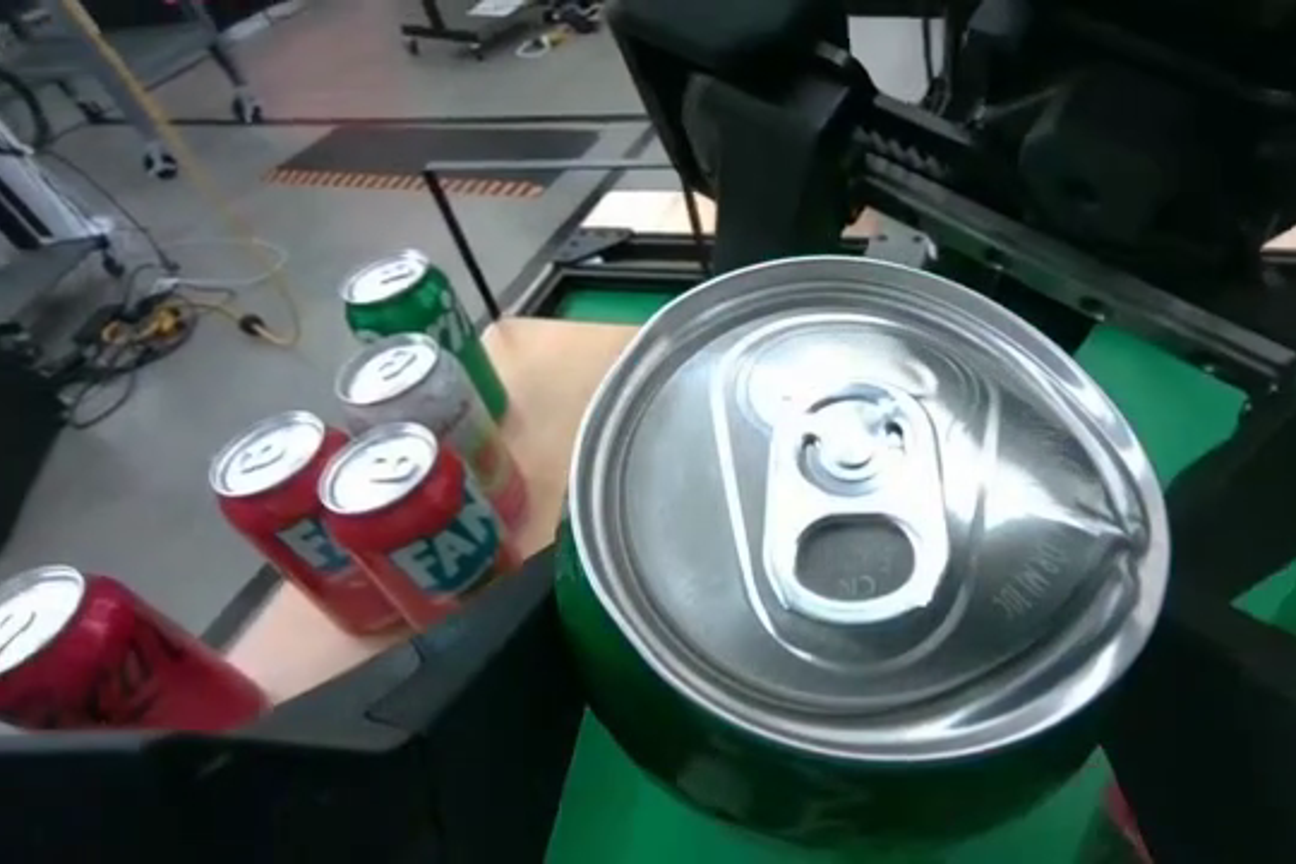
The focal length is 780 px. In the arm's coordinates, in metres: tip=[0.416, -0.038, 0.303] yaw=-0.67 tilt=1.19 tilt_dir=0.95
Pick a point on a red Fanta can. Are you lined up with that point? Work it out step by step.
Red Fanta can: at (414, 524)
Going straight down, the gripper lands at: (832, 574)
Offset right in the image ≈ -0.182 m
Offset up in the image ≈ 0.157 m
Image right, in the arm's axes = (cos(yaw), sin(yaw)) = (cos(-0.67), sin(-0.67)) = (0.784, -0.621)
Image up, in the arm's axes = (-sin(yaw), cos(yaw)) = (0.621, 0.784)
Move = offset right * image right + offset up * image up = -0.182 * (0.784, -0.621) + 0.157 * (0.621, 0.784) = (-0.045, 0.236) m
Goal = tip + move = (0.416, -0.038) + (-0.045, 0.236) = (0.371, 0.198) m
Length of the move = sqrt((-0.045)^2 + 0.236^2) = 0.240 m
Lined up (within 0.02 m)? 0.240 >= 0.02, so no
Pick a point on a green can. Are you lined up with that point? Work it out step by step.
Green can: at (399, 291)
Going straight down, the gripper lands at: (832, 574)
Offset right in the image ≈ -0.240 m
Offset up in the image ≈ 0.327 m
Image right, in the arm's axes = (cos(yaw), sin(yaw)) = (cos(-0.67), sin(-0.67)) = (0.784, -0.621)
Image up, in the arm's axes = (-sin(yaw), cos(yaw)) = (0.621, 0.784)
Move = offset right * image right + offset up * image up = -0.240 * (0.784, -0.621) + 0.327 * (0.621, 0.784) = (0.015, 0.405) m
Goal = tip + move = (0.416, -0.038) + (0.015, 0.405) = (0.431, 0.367) m
Length of the move = sqrt(0.015^2 + 0.405^2) = 0.405 m
Lined up (within 0.02 m)? 0.405 >= 0.02, so no
